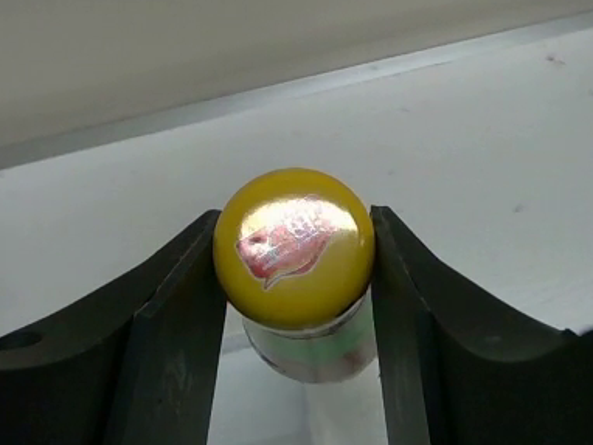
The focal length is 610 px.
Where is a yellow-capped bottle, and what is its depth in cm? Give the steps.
Location: (294, 238)
Opposite edges: (218, 277), (370, 274)
Size in pixels = sqrt((370 - 218)^2 + (277 - 274)^2) = 152 px
Real size: about 2.9 cm
Depth = focal length * real size / size in pixels = 610 * 2.9 / 152 = 11.6 cm
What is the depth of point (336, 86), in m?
0.518
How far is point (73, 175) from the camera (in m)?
0.496
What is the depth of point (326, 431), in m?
0.386
